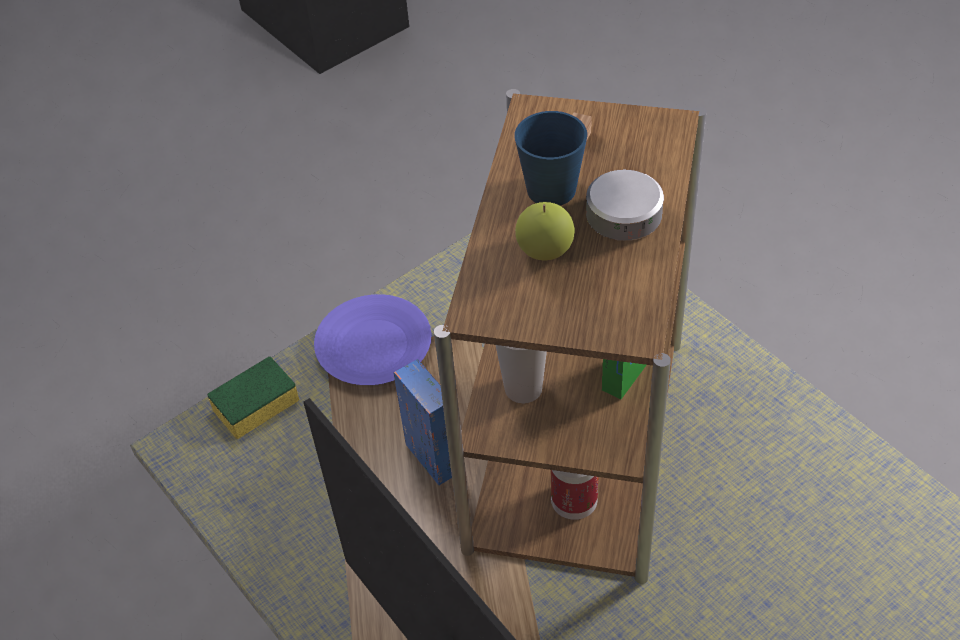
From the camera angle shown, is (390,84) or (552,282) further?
(390,84)

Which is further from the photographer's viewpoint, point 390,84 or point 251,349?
point 390,84

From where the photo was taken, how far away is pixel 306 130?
318.7 centimetres

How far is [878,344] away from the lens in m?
2.64

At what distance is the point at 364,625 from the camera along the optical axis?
5.211ft

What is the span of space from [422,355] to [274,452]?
25.8cm

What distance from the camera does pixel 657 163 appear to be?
145.7 centimetres

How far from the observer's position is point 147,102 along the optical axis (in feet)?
10.81

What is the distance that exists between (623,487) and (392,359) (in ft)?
1.33

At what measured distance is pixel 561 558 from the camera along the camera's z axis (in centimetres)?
162.3

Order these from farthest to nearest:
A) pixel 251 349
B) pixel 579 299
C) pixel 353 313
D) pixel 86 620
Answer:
pixel 251 349 → pixel 86 620 → pixel 353 313 → pixel 579 299

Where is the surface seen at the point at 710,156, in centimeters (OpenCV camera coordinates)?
(56.3, -39.9, 304.7)

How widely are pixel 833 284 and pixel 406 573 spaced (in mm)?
1728

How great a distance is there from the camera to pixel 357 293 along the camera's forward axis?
281.5 cm

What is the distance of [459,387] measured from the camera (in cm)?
182.7

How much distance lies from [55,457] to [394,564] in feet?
4.81

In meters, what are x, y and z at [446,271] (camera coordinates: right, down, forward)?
(-0.053, -0.077, 1.980)

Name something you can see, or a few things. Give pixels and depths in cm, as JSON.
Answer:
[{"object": "plate", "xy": [371, 338], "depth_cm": 189.2}, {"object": "can", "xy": [624, 205], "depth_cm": 136.5}]
